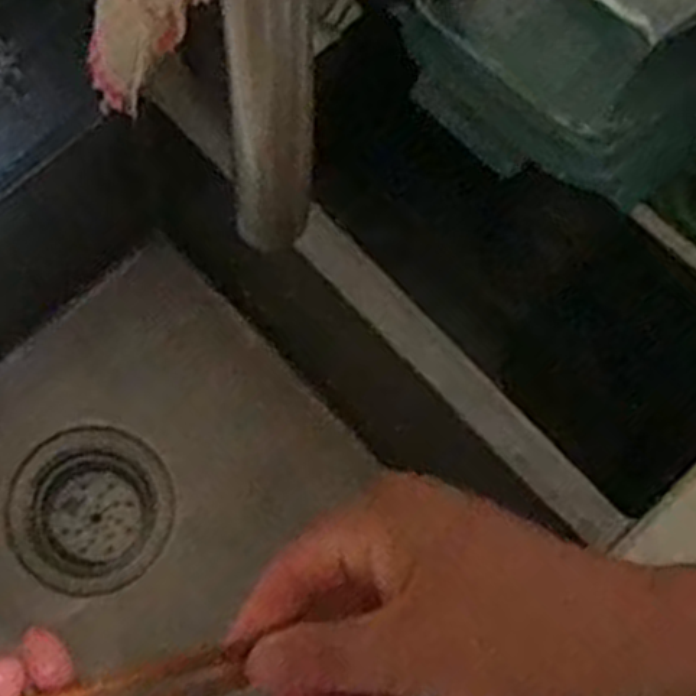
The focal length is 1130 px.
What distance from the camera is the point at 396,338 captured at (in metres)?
0.606

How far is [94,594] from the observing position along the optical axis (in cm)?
74.7

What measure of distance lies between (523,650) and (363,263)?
26.9cm

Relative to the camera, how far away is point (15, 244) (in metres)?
0.762

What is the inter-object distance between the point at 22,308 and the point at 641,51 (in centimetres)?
44.0

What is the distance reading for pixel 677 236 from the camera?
0.623 m

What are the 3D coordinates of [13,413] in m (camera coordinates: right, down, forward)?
(-0.230, 0.045, 0.769)

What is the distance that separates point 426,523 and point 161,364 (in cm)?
42.0

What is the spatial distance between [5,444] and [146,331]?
12.2cm

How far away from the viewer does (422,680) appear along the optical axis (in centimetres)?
39.5

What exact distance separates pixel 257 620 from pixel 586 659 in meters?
0.115

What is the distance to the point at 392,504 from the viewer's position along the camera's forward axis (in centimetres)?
40.4

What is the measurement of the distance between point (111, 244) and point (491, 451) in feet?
1.051

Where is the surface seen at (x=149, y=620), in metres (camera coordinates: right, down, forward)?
(-0.131, 0.177, 0.751)

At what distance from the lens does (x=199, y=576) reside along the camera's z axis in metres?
0.763

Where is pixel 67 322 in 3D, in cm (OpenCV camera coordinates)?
(-19.7, -1.8, 78.4)

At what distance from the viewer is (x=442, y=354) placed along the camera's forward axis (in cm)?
60.4

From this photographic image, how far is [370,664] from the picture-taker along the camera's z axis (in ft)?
1.307
